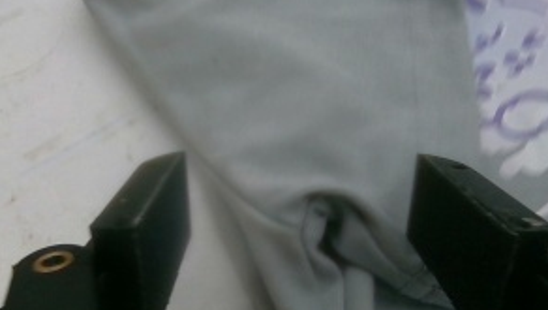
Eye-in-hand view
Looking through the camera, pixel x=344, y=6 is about 0.15 m away.
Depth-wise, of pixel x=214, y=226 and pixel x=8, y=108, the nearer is pixel x=214, y=226.
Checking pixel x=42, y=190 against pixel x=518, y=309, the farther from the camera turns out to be pixel x=42, y=190.
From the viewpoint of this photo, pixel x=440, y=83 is 0.12 m away.
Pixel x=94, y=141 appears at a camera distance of 0.15 m.
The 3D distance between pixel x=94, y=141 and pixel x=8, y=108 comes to 0.05 m.
